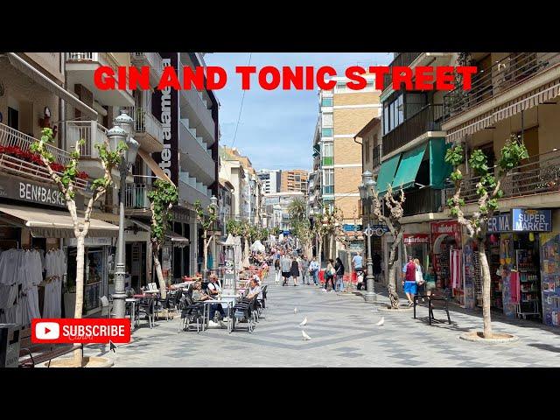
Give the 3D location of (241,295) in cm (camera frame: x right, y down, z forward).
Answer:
(-127, 277, 1889)

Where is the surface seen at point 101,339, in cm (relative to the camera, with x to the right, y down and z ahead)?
(-271, 195, 879)

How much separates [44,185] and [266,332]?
682cm

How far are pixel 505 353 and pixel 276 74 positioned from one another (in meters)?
7.37

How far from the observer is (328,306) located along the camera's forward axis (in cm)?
2186

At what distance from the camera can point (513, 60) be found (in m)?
17.8

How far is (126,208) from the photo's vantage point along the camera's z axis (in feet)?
83.8

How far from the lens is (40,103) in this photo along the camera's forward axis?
16734 millimetres

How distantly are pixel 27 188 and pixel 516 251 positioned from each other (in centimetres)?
1335

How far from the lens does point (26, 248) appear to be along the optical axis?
48.9 ft

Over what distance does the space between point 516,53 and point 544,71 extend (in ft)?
10.6

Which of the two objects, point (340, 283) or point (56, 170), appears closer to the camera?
point (56, 170)

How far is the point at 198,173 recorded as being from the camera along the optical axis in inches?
1793

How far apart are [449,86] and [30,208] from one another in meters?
13.8

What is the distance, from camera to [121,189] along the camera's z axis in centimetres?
1353

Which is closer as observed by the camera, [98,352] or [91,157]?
[98,352]

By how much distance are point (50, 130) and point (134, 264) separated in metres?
18.3

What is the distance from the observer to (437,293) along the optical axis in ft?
58.3

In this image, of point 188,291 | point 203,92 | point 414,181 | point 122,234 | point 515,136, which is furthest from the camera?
point 203,92

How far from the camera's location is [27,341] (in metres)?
13.6

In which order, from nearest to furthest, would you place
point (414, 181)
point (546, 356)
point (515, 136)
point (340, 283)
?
point (546, 356), point (515, 136), point (414, 181), point (340, 283)

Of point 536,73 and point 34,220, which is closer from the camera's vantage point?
point 34,220

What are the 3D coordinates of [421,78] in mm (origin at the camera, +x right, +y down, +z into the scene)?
(4858, -4527, 19969)
